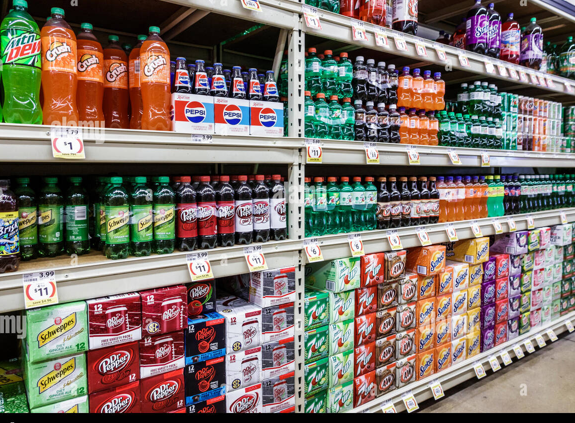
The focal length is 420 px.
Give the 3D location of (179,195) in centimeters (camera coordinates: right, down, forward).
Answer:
(-46, -7, 180)

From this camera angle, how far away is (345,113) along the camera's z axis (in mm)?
2277

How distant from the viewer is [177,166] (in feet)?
8.03

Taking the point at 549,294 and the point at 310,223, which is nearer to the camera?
the point at 310,223

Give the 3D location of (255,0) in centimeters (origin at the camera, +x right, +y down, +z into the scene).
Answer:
(-14, -92, 183)

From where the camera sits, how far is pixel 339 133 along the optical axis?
2.32 metres

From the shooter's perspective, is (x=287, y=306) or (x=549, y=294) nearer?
(x=287, y=306)

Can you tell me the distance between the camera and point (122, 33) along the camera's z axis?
2.26m

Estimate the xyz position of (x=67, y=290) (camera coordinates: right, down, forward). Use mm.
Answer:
(-778, 282, 1497)

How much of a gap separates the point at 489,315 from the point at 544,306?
0.91m

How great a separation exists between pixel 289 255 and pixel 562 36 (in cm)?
374

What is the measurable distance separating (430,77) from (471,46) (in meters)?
0.56

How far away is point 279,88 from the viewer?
7.19 feet

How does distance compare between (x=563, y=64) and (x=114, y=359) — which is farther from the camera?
(x=563, y=64)

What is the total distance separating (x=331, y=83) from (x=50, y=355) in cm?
182

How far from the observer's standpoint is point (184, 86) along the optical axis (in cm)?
175

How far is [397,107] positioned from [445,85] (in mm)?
1306

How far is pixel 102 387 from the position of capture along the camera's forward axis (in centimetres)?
155

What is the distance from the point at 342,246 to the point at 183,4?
53.2 inches

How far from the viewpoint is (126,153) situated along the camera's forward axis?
1.58m

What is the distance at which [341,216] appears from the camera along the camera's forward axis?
96.9 inches
